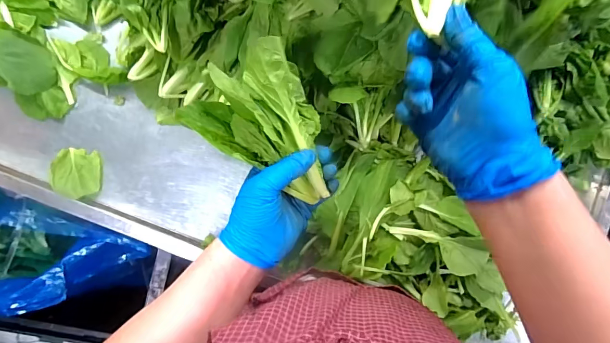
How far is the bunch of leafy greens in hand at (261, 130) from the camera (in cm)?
36.6
